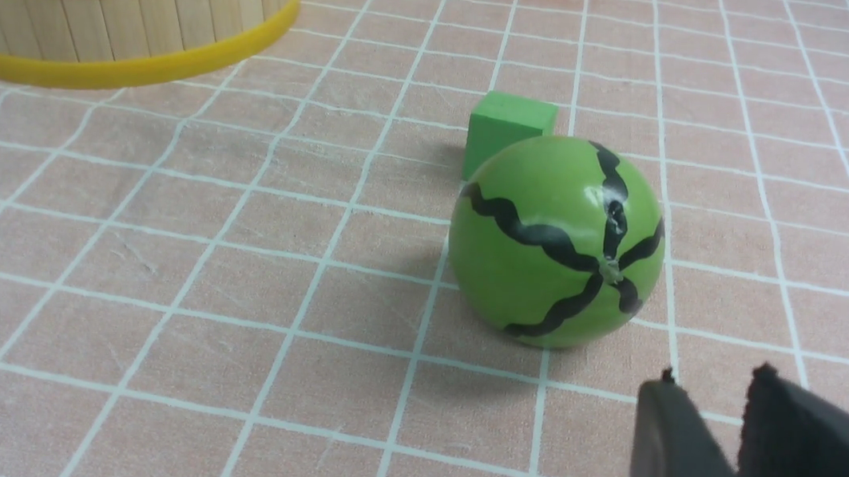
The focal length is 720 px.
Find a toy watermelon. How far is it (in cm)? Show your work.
Position in the image: (557, 232)
Edge pixels: (464, 188), (650, 294)
Apparent size = √((650 − 464)² + (294 − 188)²) = 214 px
Real size ≈ 7.3 cm
Depth = focal length × real size ÷ apparent size = 720 × 7.3 ÷ 214 = 24.6 cm
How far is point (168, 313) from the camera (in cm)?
28.7
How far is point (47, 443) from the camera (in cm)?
24.5
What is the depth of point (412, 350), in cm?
27.7
